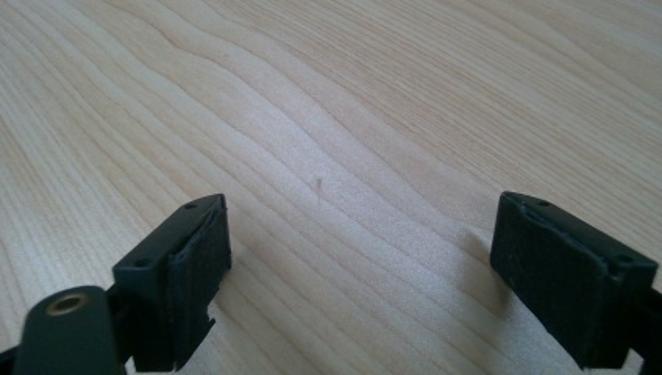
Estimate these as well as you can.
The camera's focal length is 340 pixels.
<question>how far away is point (116,71) from the camera in this shot
Use cm.</question>
<answer>The depth is 14.2 centimeters.</answer>
<question>distance camera point (39,133)
Use cm.</question>
<answer>Somewhere near 12.6 centimeters.</answer>
<question>Measure how far point (63,24) and point (39,133) are from each other. Use cm.</question>
<answer>Best guess: 6.5 centimeters.</answer>
<question>Could you figure out which of point (267,197) and point (634,44) is farther away?</question>
<answer>Looks like point (634,44).</answer>
<question>Is point (334,291) nearer the camera than point (476,67), or is it the reverse?</question>
<answer>Point (334,291) is in front.</answer>
<question>How far apart are point (476,67) and point (334,291) in real space, point to point? Use cm.</question>
<answer>Looks like 11.0 centimeters.</answer>
<question>How far into the scene is point (63,24), counting from the camera? Use cm.</question>
<answer>I'd say 15.6 centimeters.</answer>
